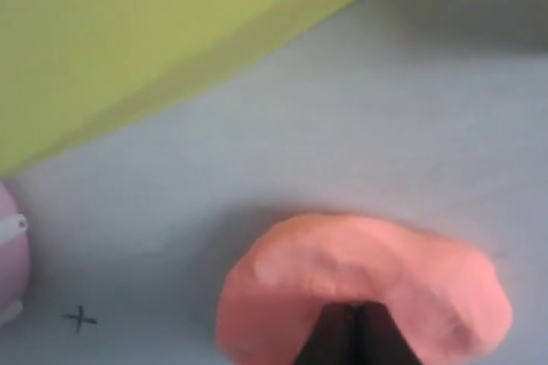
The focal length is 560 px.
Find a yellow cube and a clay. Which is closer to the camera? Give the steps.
Yellow cube: pixel (109, 29), depth ≈ 6.7 cm
Clay: pixel (438, 286), depth ≈ 12.0 cm
Compare the depths: 6.7 < 12.0
Closer: yellow cube
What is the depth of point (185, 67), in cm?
7.4
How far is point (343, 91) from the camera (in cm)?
12.6
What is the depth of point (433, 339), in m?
0.126
